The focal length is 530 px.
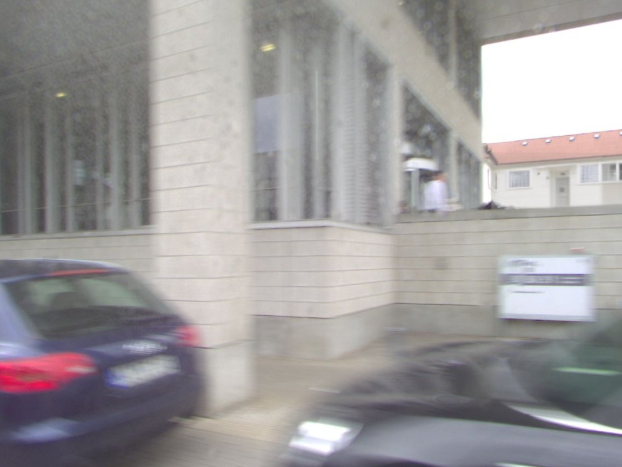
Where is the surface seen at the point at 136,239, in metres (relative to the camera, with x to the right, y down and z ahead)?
(-2.84, 0.10, 8.54)

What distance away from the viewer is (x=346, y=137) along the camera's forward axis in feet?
25.4

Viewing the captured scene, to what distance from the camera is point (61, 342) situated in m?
4.00

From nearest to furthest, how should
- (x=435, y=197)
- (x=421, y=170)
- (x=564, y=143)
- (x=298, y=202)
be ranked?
(x=298, y=202) → (x=435, y=197) → (x=421, y=170) → (x=564, y=143)

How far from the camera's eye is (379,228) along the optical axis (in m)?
9.04

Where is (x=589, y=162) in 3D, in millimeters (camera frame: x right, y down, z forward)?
(32533, -7887, 63713)

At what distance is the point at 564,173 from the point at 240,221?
66503mm

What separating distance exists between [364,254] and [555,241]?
3.08 metres

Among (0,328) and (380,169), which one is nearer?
(0,328)

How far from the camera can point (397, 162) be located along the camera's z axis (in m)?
9.98

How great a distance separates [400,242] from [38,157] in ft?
22.8

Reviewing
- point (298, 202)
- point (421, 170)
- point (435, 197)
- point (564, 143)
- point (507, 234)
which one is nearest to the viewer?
point (298, 202)

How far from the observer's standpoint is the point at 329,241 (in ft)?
23.1

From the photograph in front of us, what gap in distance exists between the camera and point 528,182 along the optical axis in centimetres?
6564

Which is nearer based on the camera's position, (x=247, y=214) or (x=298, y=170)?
(x=247, y=214)

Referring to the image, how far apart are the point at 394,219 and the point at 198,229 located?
18.1 feet

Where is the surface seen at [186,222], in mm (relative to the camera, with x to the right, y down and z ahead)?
(-1147, -95, 4840)

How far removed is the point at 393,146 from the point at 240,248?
5385 millimetres

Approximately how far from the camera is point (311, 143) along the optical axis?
25.6 ft

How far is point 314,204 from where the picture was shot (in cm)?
790

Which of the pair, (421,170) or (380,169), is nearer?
(380,169)

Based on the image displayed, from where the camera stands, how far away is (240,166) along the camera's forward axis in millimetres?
5162

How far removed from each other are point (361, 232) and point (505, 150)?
69.9 m
